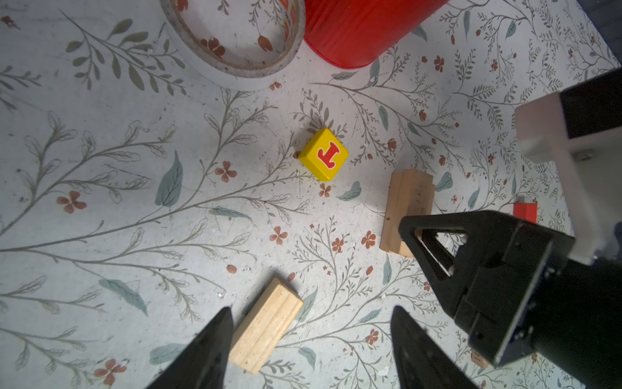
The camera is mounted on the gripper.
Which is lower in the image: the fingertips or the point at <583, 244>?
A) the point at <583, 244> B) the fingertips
B) the fingertips

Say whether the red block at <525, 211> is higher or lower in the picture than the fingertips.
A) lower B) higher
B) higher

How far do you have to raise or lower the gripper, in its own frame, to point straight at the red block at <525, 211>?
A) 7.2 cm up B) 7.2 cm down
B) 7.2 cm down

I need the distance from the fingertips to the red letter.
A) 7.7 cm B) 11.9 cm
B) 11.9 cm

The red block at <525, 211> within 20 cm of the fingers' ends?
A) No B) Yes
A) No

